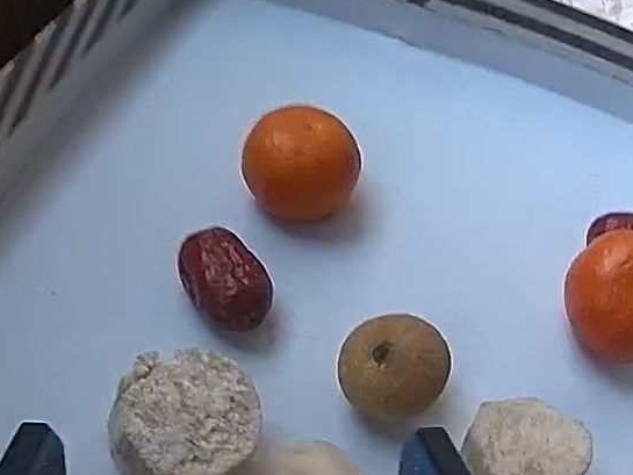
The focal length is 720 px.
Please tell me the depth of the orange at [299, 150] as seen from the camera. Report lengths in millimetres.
181 millimetres
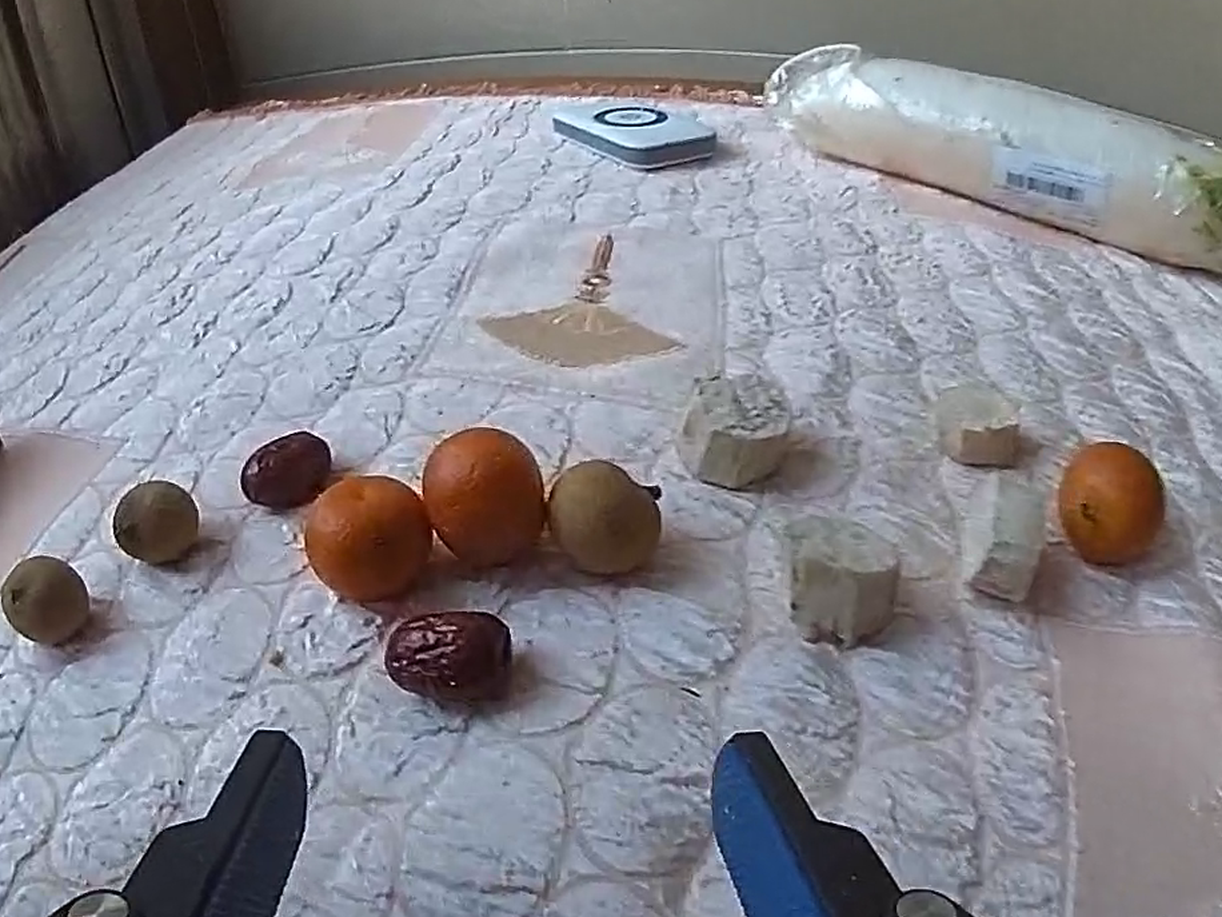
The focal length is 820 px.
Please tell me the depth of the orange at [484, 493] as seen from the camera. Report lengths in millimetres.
195 millimetres
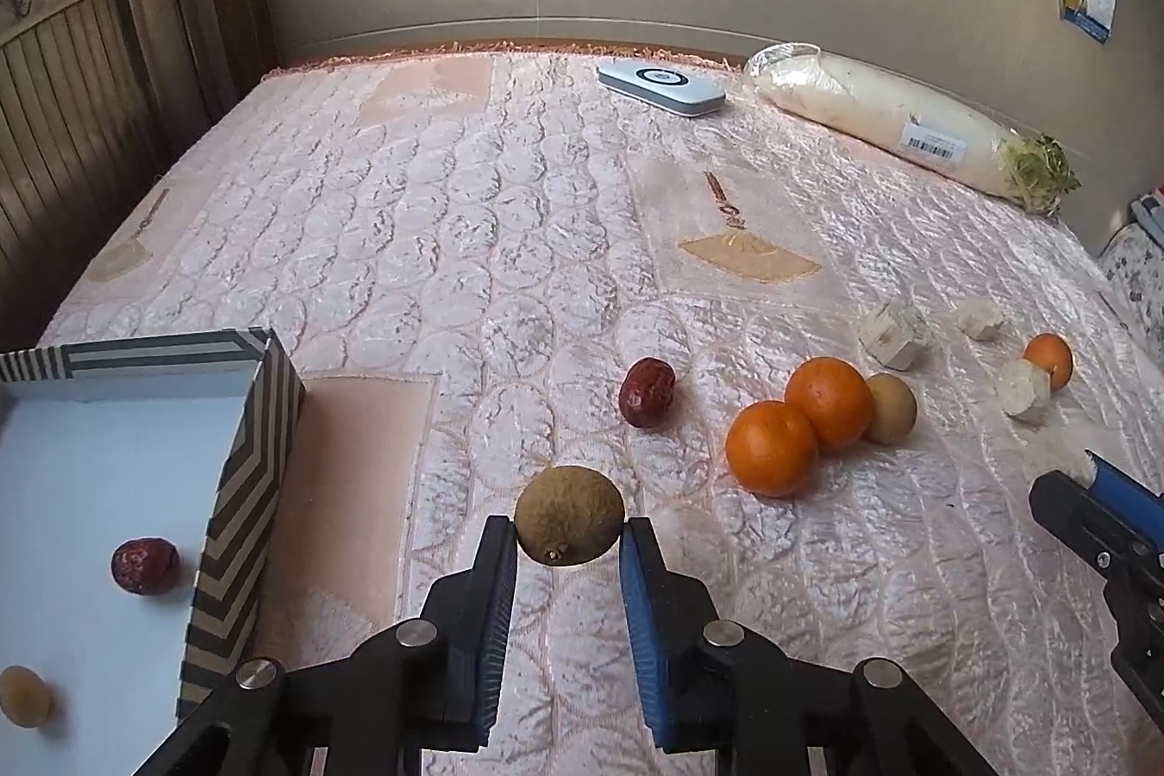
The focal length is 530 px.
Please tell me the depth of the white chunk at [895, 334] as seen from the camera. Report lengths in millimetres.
202 millimetres
